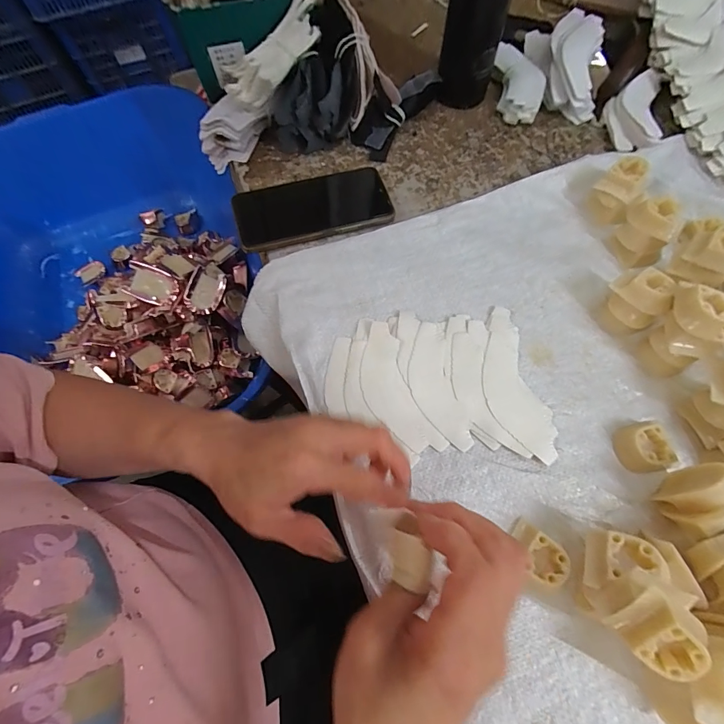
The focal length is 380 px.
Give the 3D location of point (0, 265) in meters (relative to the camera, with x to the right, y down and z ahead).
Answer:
(-0.619, -0.165, 0.649)

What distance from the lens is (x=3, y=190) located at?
25.17 inches

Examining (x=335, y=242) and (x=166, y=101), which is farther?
(x=166, y=101)

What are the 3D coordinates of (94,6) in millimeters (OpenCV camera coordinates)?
(-802, -1066, 1133)

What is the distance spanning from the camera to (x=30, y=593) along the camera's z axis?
17.5cm

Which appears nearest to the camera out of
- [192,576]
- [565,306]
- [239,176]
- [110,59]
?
[192,576]

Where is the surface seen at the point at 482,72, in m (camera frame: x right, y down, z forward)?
(0.143, -0.344, 0.450)

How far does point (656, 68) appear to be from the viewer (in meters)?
0.457

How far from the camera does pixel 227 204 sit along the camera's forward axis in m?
0.697

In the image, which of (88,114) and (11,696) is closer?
(11,696)

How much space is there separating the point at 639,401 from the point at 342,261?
297 mm

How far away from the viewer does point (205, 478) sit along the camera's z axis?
242 mm

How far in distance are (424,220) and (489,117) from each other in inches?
7.88

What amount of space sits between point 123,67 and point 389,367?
1.840 metres

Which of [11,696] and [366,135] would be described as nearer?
[11,696]

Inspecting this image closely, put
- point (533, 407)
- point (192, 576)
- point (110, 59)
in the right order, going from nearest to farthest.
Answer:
point (192, 576) < point (533, 407) < point (110, 59)

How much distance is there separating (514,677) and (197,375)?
0.457 metres

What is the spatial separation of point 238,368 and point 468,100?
0.453m

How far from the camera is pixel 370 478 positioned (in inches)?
8.77

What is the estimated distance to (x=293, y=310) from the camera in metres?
0.362

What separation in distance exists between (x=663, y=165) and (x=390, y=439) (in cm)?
46.0

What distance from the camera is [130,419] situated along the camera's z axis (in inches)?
10.54

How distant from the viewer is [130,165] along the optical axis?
2.212 ft
